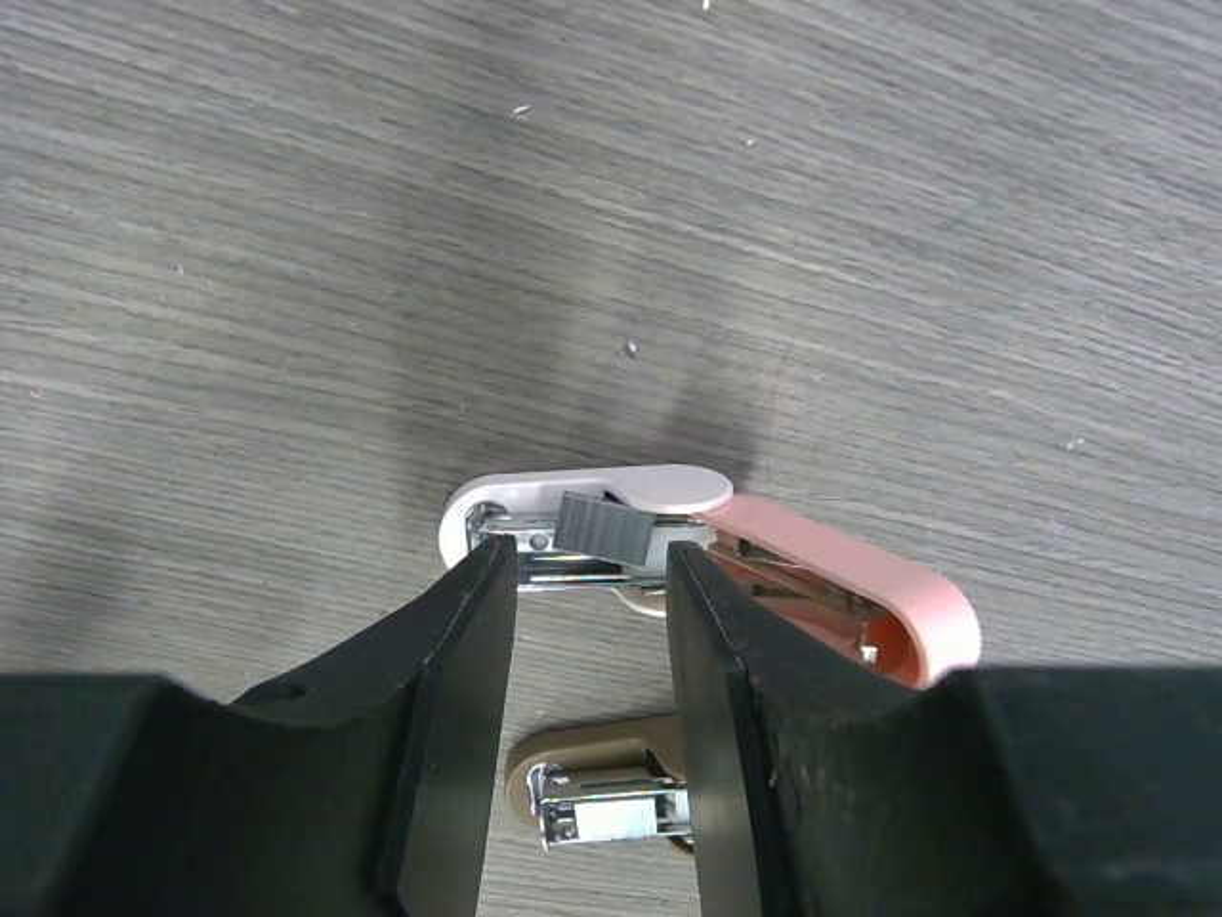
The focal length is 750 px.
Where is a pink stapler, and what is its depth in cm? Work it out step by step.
Position in the image: (592, 526)
Edges: (456, 491), (973, 618)
Apparent span = sqrt((973 - 456)^2 + (618 - 491)^2) = 532 px
Physical span: about 10.8 cm
Distance from the camera = focal length * physical span / apparent span = 750 * 10.8 / 532 = 15.2 cm
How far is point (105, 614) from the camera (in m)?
0.177
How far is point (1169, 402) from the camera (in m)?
0.189
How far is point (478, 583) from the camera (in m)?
0.116
